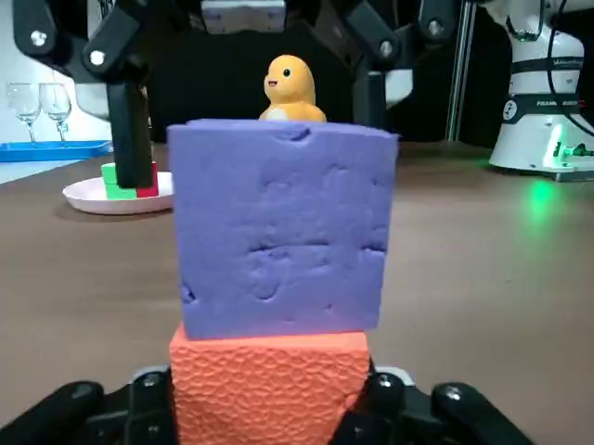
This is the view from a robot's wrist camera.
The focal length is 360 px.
**Hey, which is nearer the camera, the point at (497, 64) or the orange foam square block at (269, 389)? If something is missing from the image, reply None.**
orange foam square block at (269, 389)

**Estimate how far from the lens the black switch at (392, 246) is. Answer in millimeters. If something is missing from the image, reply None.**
None

**Find the purple foam square block. Give the pixel, then the depth in millimeters. If something is missing from the image, reply None.**
(283, 227), 92 mm

